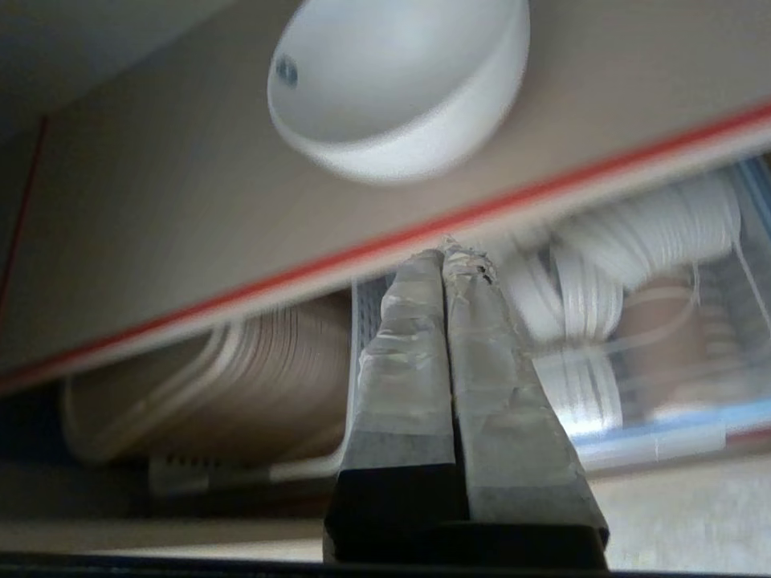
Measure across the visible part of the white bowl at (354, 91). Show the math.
Physical size ≈ 11.1 cm
Opposite edges: (267, 91), (516, 91)
Size in the image = 516 - 267 = 249 px
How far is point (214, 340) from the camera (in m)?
0.411
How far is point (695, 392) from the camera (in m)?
0.350
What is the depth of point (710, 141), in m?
0.201
